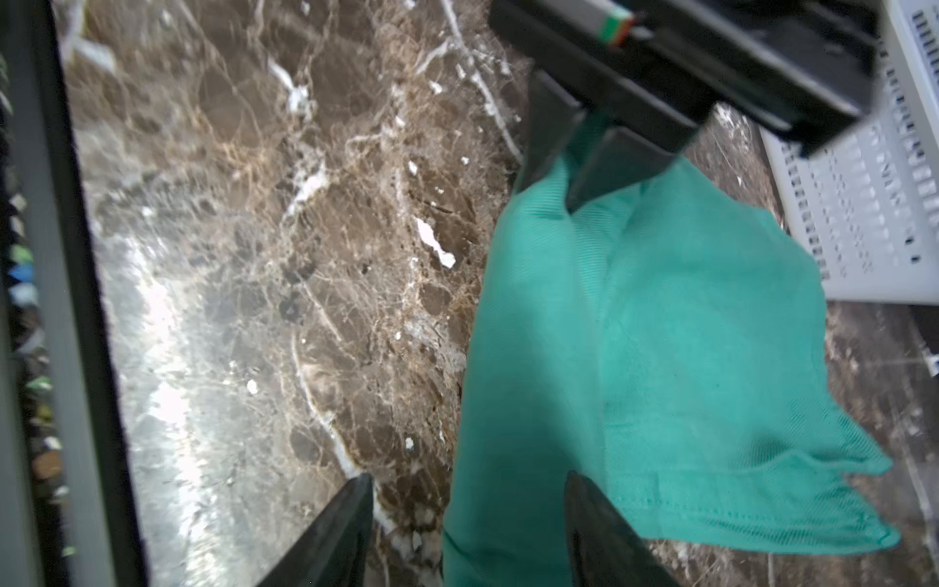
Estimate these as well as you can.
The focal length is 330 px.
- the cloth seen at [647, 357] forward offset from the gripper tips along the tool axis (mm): 92
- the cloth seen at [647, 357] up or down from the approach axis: down
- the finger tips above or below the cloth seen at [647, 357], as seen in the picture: below
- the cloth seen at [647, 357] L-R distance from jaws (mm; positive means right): +103
